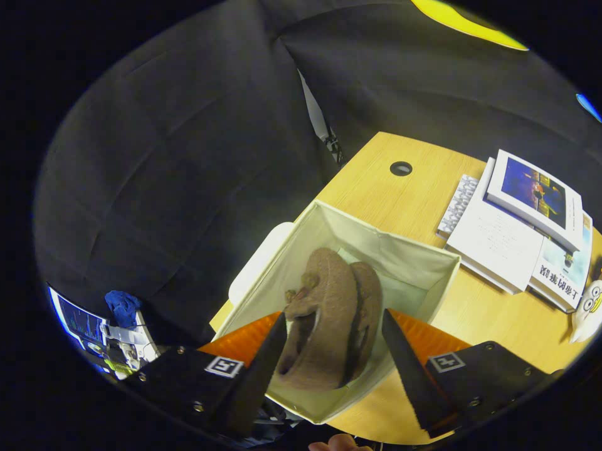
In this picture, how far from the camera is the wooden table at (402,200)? 0.424m
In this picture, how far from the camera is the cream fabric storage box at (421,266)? 0.219m
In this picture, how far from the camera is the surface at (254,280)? 0.239m
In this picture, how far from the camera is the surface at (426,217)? 0.373m
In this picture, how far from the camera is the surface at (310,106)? 0.825m
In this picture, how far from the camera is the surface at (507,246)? 0.197m
